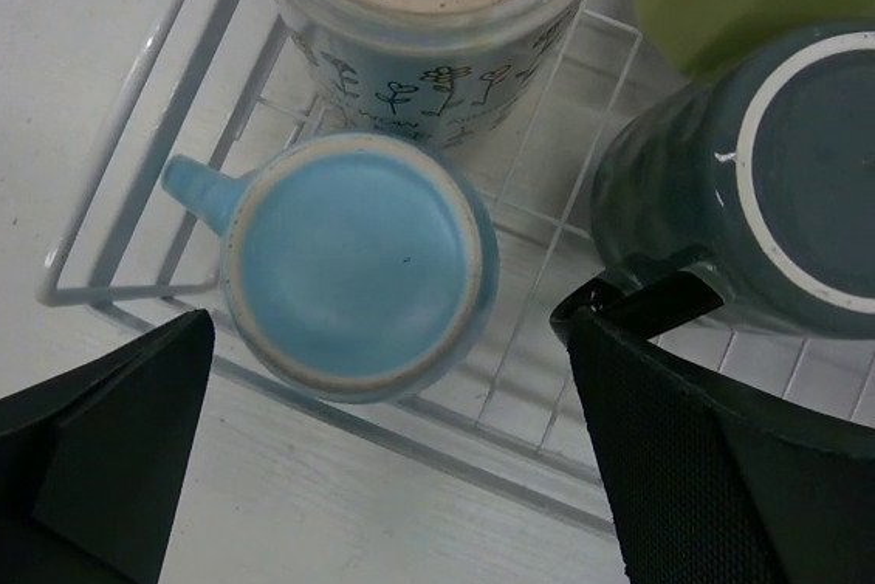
[INFO] the dark glazed mug offset from the jaw tips along pointing direction: 0.023 m
[INFO] the light blue cup separation from fingertips: 0.022 m
[INFO] the dark glazed mug sideways correction: 0.087 m right
